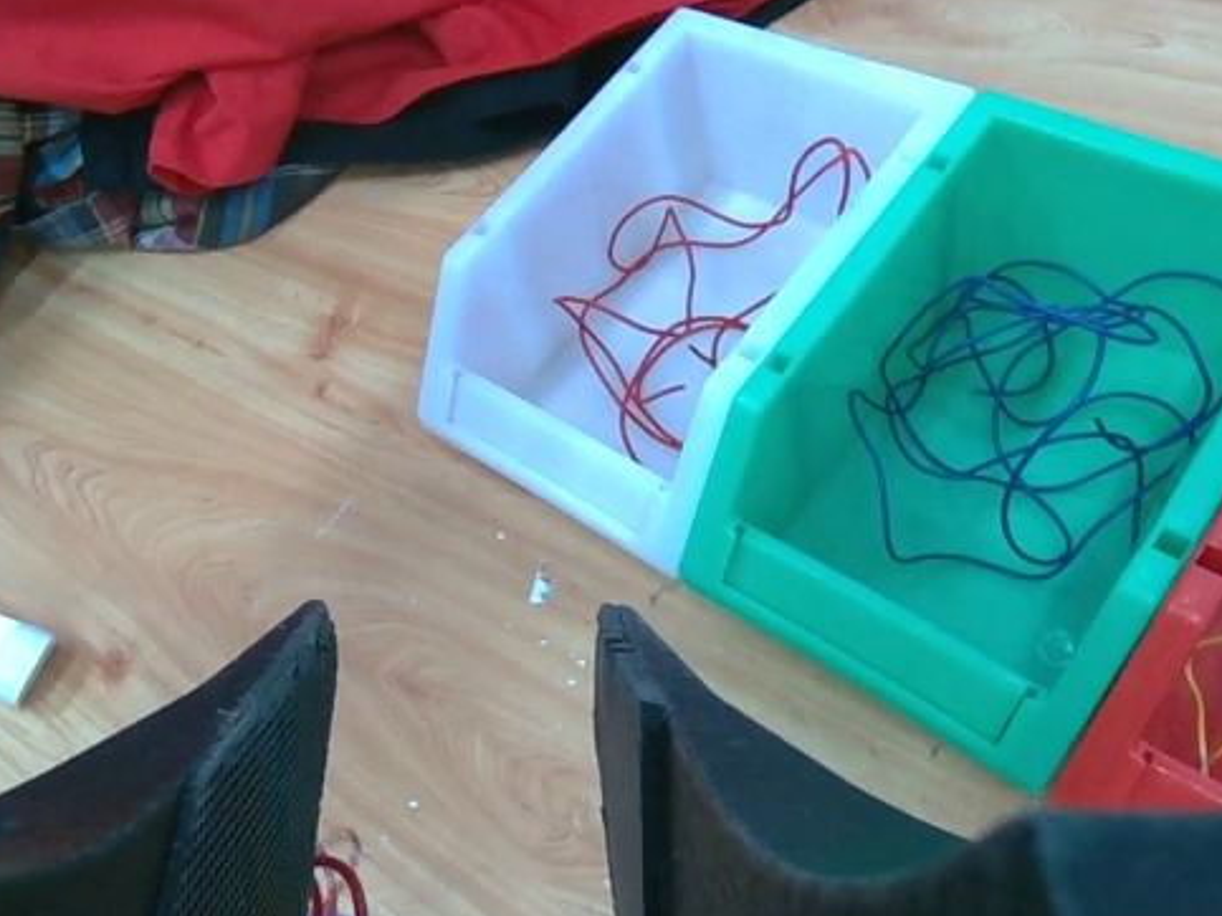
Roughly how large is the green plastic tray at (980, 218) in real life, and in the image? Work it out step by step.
Physical size ≈ 18.4 cm
Edges: (842, 672), (1168, 145)
Size in the image = √((1168 - 842)² + (672 - 145)²) = 620 px
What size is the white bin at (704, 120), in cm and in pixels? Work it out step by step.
Physical size ≈ 18.6 cm
Edges: (519, 482), (793, 39)
Size in the image = √((793 - 519)² + (482 - 39)²) = 521 px
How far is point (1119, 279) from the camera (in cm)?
36.0
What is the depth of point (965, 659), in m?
0.296
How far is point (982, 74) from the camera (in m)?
0.460
